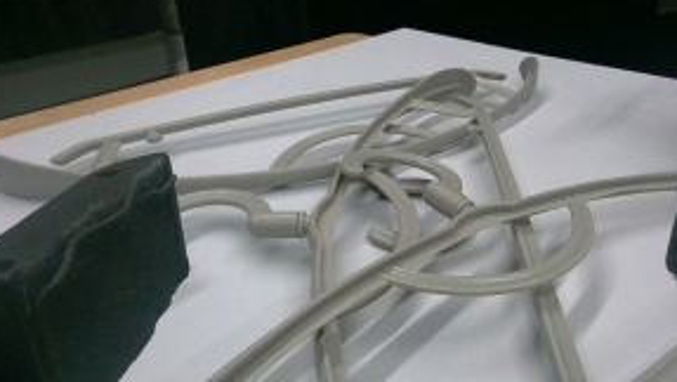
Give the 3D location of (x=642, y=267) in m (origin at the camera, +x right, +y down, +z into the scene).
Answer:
(0.147, 0.037, 0.232)

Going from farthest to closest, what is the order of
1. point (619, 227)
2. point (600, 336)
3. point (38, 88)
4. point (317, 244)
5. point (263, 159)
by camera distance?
1. point (38, 88)
2. point (263, 159)
3. point (619, 227)
4. point (317, 244)
5. point (600, 336)

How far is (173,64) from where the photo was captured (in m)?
1.881

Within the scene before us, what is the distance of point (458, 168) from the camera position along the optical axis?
32.8 centimetres

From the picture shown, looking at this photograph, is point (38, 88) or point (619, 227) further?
point (38, 88)

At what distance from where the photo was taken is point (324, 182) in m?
0.317

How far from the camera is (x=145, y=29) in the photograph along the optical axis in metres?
1.858

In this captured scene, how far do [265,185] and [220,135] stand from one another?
0.095 meters

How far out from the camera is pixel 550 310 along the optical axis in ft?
0.646

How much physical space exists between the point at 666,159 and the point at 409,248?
0.230 meters

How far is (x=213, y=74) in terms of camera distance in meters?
0.574

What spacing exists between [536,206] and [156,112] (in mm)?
313

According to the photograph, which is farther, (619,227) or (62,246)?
(619,227)

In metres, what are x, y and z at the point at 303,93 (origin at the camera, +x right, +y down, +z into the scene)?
(-0.030, -0.087, 0.462)

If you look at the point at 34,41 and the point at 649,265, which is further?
the point at 34,41

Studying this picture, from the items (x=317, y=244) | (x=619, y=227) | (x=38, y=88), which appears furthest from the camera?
(x=38, y=88)

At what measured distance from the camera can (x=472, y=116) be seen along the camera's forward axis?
35.5 cm

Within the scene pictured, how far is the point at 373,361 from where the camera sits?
0.195m

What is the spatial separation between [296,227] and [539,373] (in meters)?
0.123

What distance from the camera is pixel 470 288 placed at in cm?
19.5

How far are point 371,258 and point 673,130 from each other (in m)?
0.278

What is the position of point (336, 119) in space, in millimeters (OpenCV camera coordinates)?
(-1, -56, 405)

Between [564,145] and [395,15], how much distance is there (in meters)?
0.920
